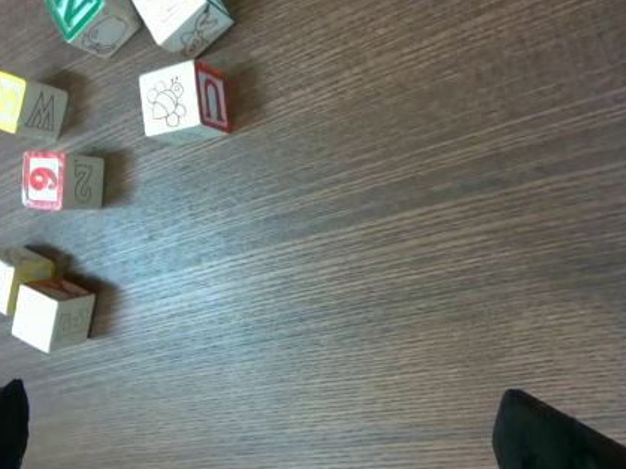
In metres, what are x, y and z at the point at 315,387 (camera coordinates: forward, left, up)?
(0.233, -0.001, -0.073)

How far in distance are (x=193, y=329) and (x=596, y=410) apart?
0.182 meters

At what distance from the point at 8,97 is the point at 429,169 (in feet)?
0.731

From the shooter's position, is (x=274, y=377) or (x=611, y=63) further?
(x=274, y=377)

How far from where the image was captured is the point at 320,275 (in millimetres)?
230

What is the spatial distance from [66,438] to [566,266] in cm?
28.8

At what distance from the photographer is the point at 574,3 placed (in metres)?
0.195

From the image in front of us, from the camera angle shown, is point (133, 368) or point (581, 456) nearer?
point (581, 456)

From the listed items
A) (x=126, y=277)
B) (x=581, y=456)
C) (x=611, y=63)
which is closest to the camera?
(x=581, y=456)

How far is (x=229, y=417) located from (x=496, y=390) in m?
0.129

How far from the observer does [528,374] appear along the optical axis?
206 millimetres

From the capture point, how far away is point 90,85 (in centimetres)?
26.6

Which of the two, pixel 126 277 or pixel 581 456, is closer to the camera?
pixel 581 456

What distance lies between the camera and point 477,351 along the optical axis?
21.1 cm

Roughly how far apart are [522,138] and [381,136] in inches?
2.19

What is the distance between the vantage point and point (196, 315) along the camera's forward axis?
0.251 m

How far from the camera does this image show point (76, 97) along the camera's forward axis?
269 mm

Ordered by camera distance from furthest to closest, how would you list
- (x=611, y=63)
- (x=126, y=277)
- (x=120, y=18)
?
1. (x=126, y=277)
2. (x=120, y=18)
3. (x=611, y=63)

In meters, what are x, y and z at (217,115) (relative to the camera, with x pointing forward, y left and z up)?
(0.227, 0.046, 0.057)

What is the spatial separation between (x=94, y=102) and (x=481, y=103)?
20.4cm

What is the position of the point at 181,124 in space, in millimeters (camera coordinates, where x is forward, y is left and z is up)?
(215, 60, 50)

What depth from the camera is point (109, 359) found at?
0.270m

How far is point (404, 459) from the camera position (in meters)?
0.222
